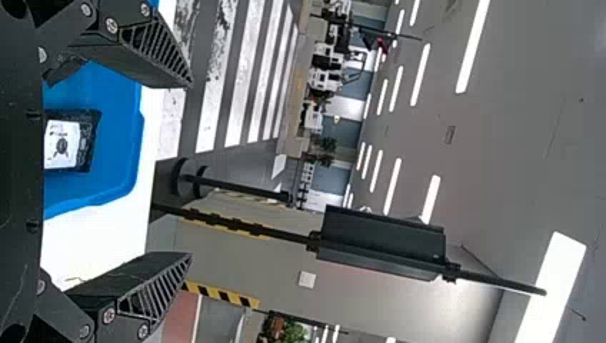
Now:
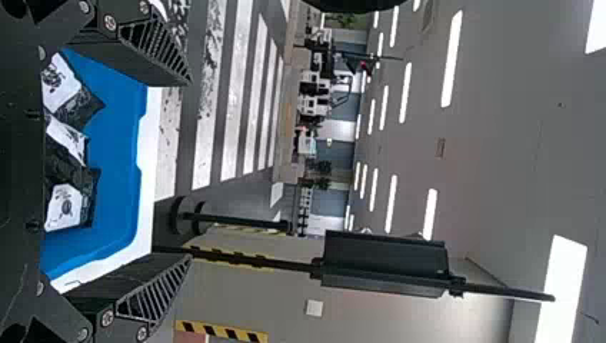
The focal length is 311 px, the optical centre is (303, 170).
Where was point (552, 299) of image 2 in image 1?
[543, 293]
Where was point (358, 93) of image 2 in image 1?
[370, 71]
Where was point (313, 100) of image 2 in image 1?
[325, 74]
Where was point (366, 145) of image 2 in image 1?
[373, 125]
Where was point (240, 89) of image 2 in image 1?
[252, 54]
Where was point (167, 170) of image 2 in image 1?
[172, 130]
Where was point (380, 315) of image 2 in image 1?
[371, 292]
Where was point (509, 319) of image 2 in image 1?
[496, 308]
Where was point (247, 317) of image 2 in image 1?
[242, 283]
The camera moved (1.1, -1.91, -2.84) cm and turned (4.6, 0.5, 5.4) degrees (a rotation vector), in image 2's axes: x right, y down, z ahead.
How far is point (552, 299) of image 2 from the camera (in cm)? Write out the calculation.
Same point in image 1: (543, 293)
Lens distortion: small
Without the rotation = (543, 293) rotated by (-4.6, -0.5, -5.4) degrees = (558, 298)
Disparity in x = 558 - 552 = 6 px, too small to triangulate
Depth ≈ 170.3 cm
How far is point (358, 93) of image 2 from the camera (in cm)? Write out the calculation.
Same point in image 1: (370, 71)
Lens distortion: small
Without the rotation = (370, 71) rotated by (-4.6, -0.5, -5.4) degrees = (357, 92)
Disparity in x = 357 - 358 = -1 px, too small to triangulate
Depth ≈ 1073.3 cm
